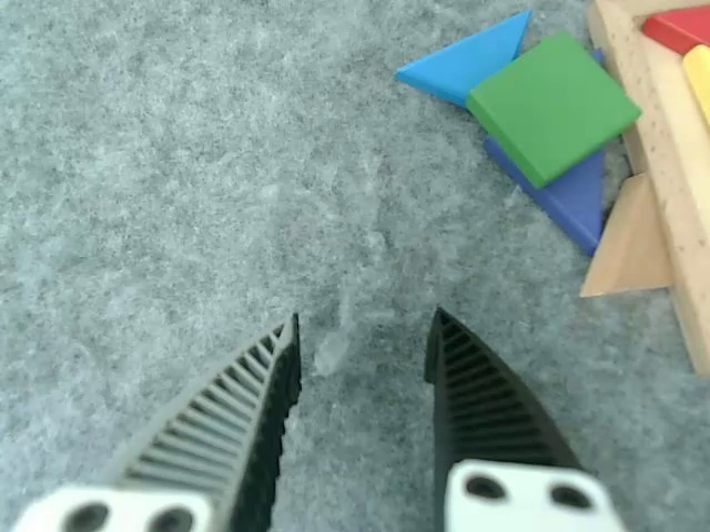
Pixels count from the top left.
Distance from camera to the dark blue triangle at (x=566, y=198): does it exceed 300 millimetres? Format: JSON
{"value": false}
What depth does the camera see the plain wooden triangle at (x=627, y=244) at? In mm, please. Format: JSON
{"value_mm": 139}
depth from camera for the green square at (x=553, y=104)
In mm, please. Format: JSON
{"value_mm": 144}
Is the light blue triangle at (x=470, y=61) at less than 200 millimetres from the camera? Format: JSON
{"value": true}
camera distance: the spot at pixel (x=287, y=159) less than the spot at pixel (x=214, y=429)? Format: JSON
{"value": false}
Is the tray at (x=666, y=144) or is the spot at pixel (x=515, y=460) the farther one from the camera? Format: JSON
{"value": "tray at (x=666, y=144)"}
